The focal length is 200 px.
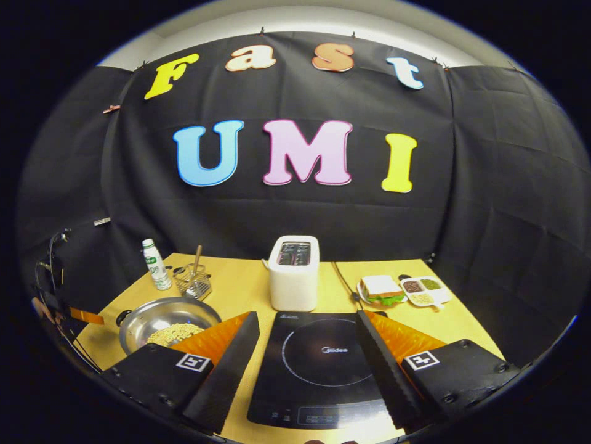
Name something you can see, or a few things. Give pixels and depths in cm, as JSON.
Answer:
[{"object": "pot", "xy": [157, 311], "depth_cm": 38.1}, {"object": "small divided dish", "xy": [424, 290], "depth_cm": 49.0}, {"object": "white toaster", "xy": [293, 271], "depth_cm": 44.8}, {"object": "cooktop", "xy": [317, 364], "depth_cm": 27.7}, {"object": "sandwich", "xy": [380, 288], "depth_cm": 50.4}]

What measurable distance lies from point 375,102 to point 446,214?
30.18 inches

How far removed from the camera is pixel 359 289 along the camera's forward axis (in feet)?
1.871

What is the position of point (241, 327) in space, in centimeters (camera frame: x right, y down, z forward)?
(-3.8, 8.0, 11.3)

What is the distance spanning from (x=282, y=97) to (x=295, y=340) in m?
0.995

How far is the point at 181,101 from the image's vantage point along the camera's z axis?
0.646 m

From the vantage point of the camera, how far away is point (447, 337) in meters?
0.292

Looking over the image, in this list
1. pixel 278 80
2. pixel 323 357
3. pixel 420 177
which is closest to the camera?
pixel 323 357

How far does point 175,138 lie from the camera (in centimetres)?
71.1

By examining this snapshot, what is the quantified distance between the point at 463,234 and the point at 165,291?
137.2 cm

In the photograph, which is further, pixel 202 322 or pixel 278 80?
pixel 278 80

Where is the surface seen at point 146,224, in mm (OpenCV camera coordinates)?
(-761, 6, 793)

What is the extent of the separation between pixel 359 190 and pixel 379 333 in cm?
81.0

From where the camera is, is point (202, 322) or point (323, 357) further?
point (202, 322)

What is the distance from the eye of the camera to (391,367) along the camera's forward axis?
0.057 m

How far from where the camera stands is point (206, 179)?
2.667 ft

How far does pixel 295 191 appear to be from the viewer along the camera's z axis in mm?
836

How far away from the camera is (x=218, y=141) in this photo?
0.770 metres
